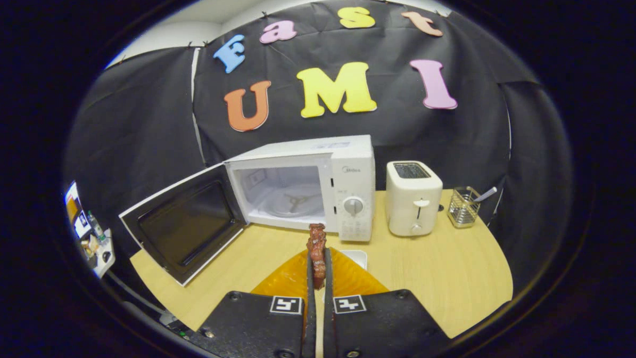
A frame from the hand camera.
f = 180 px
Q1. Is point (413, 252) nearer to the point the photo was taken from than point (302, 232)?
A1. Yes

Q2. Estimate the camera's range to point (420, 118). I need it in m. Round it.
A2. Depth: 0.60 meters.

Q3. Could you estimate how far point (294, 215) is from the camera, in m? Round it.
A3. I'd say 0.49 meters.

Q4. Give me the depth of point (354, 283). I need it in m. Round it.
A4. Its depth is about 0.08 meters.

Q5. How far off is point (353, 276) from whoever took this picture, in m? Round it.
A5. 0.09 meters from the camera.

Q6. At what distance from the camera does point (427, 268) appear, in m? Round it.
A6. 0.26 meters, roughly.

